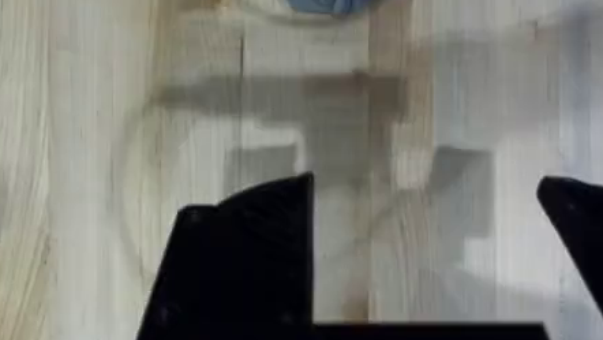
<question>How far away does the point at (x=295, y=92) sit from the point where this was shot, in cm?</question>
<answer>35.4 centimeters</answer>
<question>distance from camera to the point at (x=40, y=133), in cm?</question>
<answer>36.0 centimeters</answer>
<question>how far apart the point at (x=55, y=299) and the point at (x=4, y=135)
Use cm.</question>
<answer>12.3 centimeters</answer>
<question>Checking: how far is the point at (x=55, y=299) from my camera right now, in cm?</question>
<answer>36.5 centimeters</answer>
<question>If I drew a straight line from the point at (x=295, y=92) to the point at (x=40, y=133), how long would it be, in cm?</question>
<answer>18.5 centimeters</answer>
<question>The point at (x=276, y=165) — depth, in cm?</question>
<answer>35.7 centimeters</answer>
<question>the camera and the point at (x=384, y=193) more than 80 centimeters apart?</question>
<answer>No</answer>
